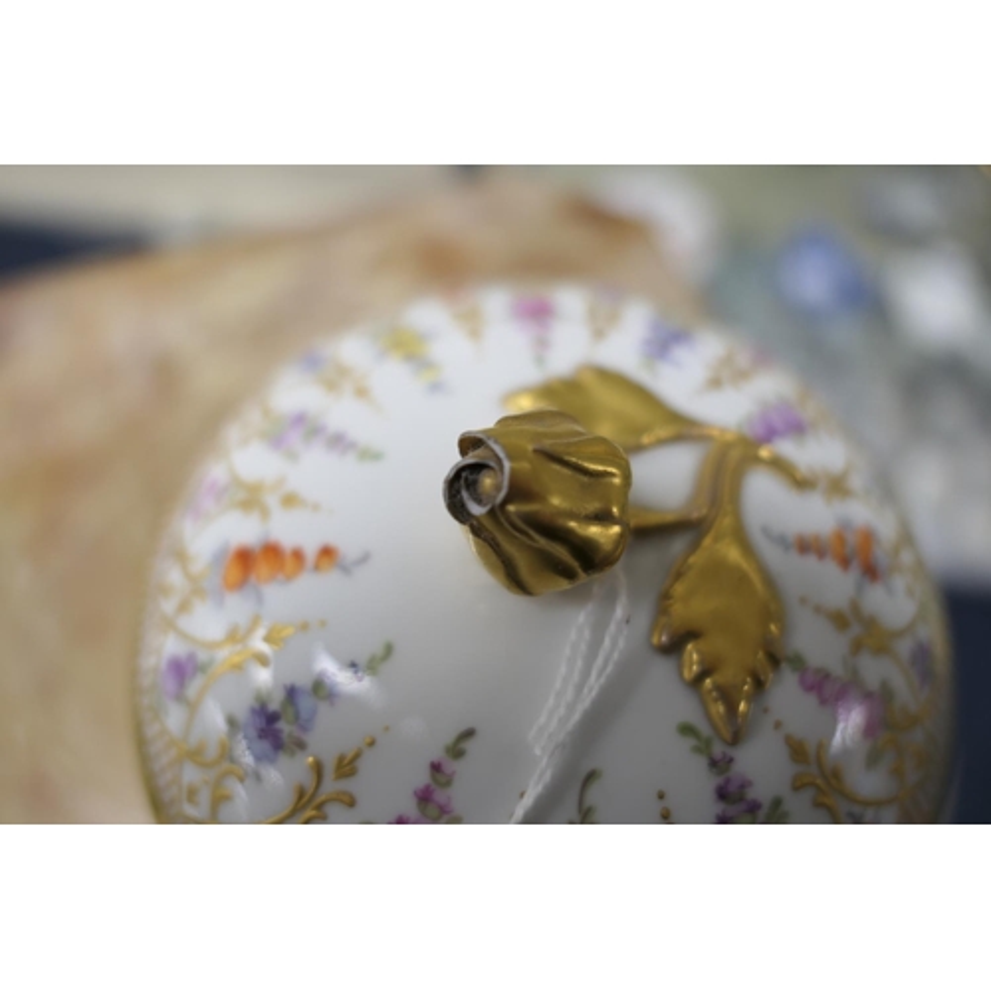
The longest side of the porcelain lid is approximately 10 cm.
For the gilded bud finial, the width is 2 cm.
Looking through the camera, the gilded bud finial is about 18 cm away.
